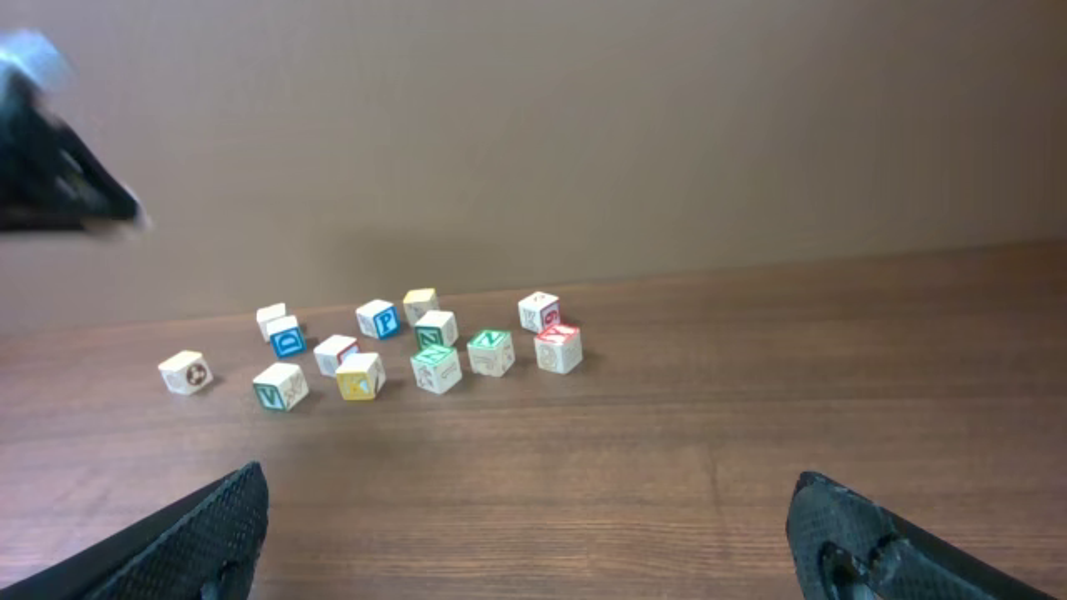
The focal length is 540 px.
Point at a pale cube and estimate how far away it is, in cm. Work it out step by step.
Position in the image: (435, 364)
Opposite edges: (432, 345), (441, 393)
Size in the image = √((441 − 432)² + (393 − 345)²) = 49 px
Real size ≈ 4.1 cm
Distance = focal length × real size ÷ size in the image = 540 × 4.1 ÷ 49 = 45.2 cm
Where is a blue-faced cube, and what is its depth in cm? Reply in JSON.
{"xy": [375, 315], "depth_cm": 56.5}
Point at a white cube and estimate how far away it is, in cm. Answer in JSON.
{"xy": [184, 369], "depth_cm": 51.7}
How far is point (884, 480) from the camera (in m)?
0.316
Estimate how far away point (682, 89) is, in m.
0.542
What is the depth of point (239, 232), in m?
0.653
